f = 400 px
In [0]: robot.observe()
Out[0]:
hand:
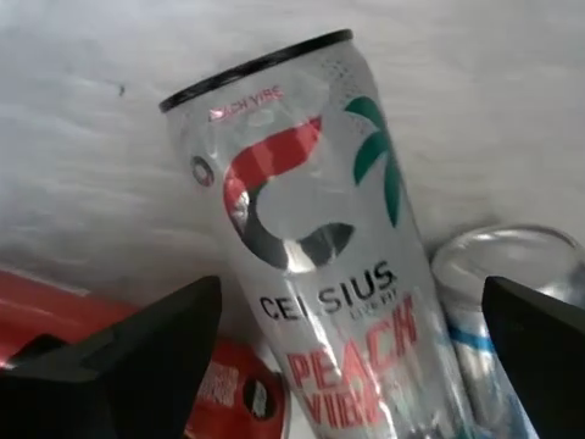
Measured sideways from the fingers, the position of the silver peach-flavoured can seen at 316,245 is 0.9 cm to the left.
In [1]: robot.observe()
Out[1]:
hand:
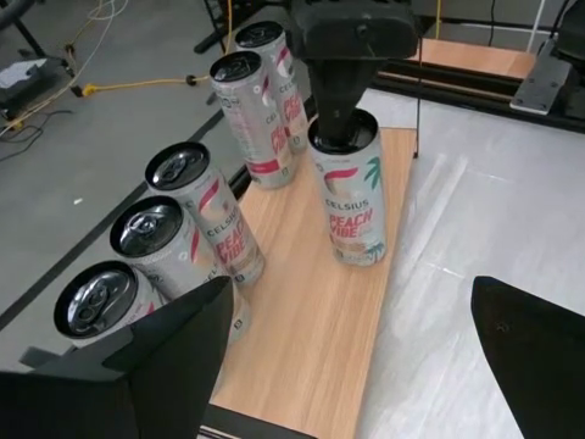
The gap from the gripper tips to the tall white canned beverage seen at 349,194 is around 21.3 cm.
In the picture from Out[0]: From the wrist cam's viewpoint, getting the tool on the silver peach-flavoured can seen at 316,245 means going up.
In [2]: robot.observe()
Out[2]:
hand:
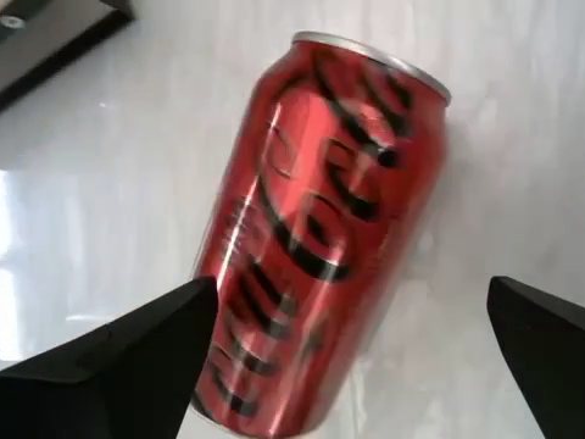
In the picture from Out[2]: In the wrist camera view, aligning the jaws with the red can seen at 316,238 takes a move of 0.9 cm to the left and 1.5 cm up.
